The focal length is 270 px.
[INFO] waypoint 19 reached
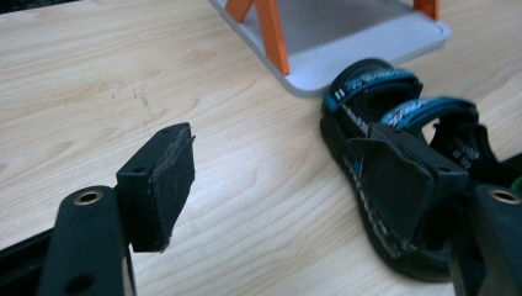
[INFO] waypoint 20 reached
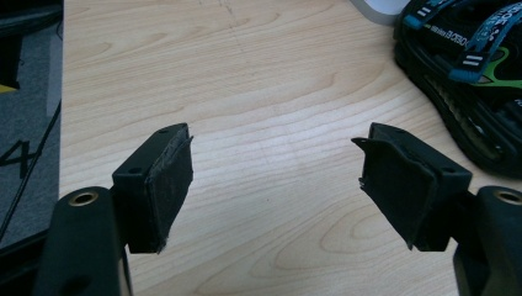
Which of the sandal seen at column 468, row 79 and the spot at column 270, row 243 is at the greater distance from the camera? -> sandal seen at column 468, row 79
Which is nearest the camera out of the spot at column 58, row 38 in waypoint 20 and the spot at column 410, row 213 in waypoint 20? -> spot at column 410, row 213 in waypoint 20
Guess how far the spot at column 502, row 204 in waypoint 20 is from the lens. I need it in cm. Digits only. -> 6
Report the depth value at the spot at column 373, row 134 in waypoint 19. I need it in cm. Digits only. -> 10
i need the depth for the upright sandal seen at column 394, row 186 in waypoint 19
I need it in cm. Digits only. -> 9
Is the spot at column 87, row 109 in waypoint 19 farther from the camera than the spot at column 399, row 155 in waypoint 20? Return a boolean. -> true
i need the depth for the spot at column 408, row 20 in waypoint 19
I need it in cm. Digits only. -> 35
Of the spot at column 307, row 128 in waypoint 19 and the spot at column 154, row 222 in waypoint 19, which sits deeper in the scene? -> spot at column 307, row 128 in waypoint 19
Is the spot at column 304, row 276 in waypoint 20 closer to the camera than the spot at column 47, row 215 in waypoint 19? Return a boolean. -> true
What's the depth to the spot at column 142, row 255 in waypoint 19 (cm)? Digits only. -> 18
